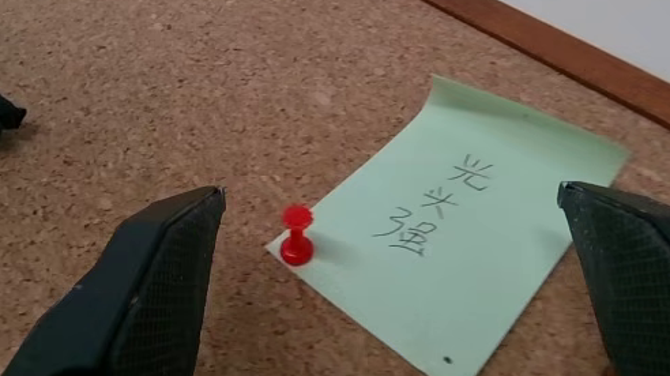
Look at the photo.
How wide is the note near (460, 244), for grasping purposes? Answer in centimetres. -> 5.0cm
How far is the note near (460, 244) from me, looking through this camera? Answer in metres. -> 0.118m
